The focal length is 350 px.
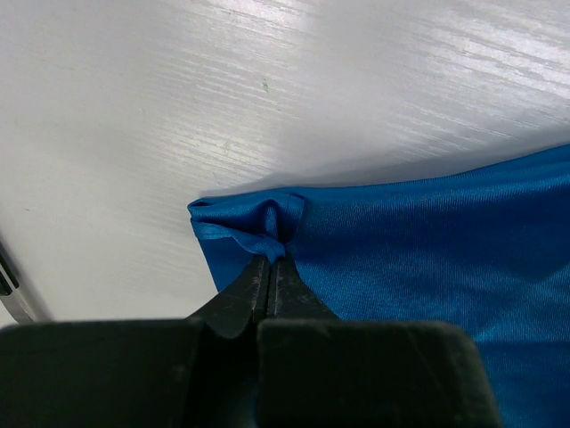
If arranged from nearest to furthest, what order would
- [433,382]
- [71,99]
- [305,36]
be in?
1. [433,382]
2. [305,36]
3. [71,99]

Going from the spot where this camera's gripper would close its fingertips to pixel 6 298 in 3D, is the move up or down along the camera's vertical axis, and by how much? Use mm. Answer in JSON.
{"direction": "down", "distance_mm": 27}

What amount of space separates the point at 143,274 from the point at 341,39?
0.460 ft

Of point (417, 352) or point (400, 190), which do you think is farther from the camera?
point (400, 190)

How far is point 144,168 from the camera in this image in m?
0.15

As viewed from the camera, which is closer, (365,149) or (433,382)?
(433,382)

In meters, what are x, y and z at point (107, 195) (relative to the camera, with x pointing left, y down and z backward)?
(0.082, -0.011, -0.157)

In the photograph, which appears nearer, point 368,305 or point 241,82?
point 241,82

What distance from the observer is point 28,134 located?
0.15 meters

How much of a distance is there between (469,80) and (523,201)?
0.152 ft

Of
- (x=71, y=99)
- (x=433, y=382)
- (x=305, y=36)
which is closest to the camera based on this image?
(x=433, y=382)

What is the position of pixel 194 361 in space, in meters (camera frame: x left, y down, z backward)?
(0.010, 0.015, -0.036)

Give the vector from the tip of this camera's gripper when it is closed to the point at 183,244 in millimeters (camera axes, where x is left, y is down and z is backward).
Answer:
(43, -4, -14)

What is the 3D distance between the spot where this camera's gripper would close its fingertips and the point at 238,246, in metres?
0.02

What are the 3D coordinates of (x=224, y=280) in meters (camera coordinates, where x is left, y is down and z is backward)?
(0.030, 0.029, -0.165)

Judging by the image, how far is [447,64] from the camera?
0.366 feet

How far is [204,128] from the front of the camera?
0.14 metres

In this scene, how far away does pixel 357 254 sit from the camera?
0.15m

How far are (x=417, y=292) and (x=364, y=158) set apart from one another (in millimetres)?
65

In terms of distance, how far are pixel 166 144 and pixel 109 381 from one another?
0.12 meters

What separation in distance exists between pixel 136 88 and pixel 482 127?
4.97 inches

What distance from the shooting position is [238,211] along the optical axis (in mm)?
142

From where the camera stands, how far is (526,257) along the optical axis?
134 mm

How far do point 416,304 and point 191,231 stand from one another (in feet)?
0.35

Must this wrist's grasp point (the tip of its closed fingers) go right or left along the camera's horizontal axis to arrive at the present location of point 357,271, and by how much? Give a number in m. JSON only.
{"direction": "right", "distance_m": 0.036}

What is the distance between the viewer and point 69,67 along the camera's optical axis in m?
0.13

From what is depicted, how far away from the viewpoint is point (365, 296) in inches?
6.19
